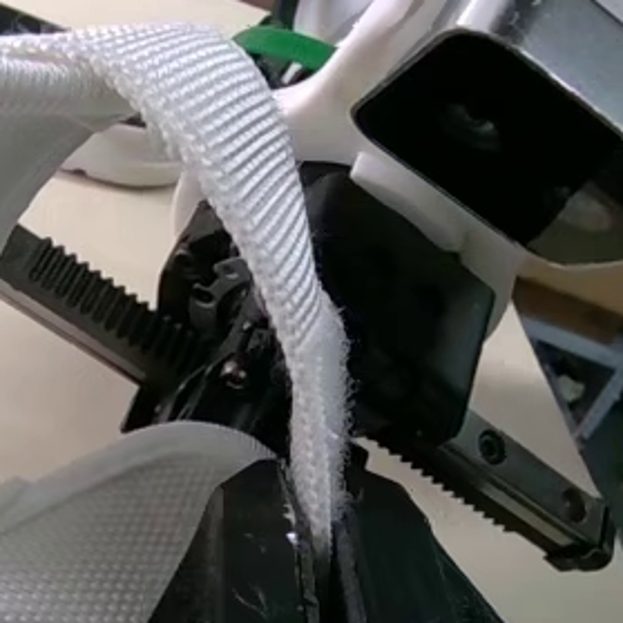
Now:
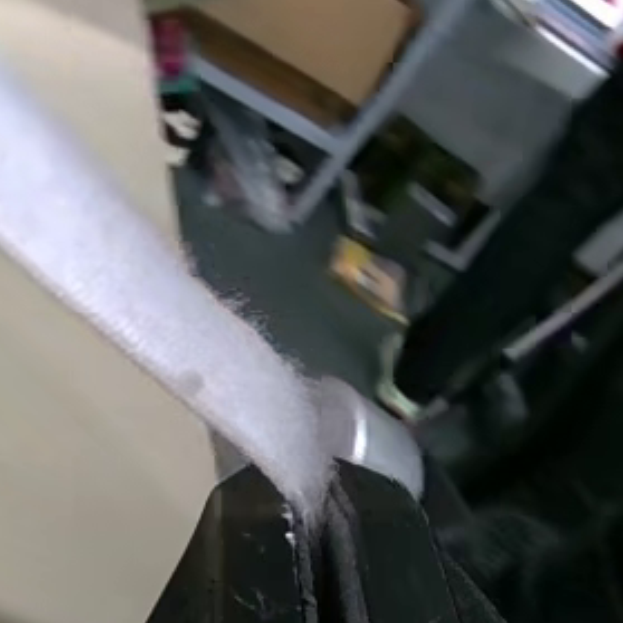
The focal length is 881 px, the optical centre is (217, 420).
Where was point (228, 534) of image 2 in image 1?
on the gripper
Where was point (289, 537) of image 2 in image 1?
on the gripper
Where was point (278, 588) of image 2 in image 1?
on the gripper
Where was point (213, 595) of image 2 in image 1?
on the gripper
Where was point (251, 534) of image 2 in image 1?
on the gripper
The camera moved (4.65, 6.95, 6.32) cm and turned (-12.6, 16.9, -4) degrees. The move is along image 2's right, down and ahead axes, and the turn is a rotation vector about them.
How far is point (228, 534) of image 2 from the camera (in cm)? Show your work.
Same point in image 1: it moves with the camera, so can't triangulate
Depth ≈ 7.6 cm
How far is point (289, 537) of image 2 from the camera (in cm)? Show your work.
Same point in image 1: it moves with the camera, so can't triangulate
Depth ≈ 7.6 cm
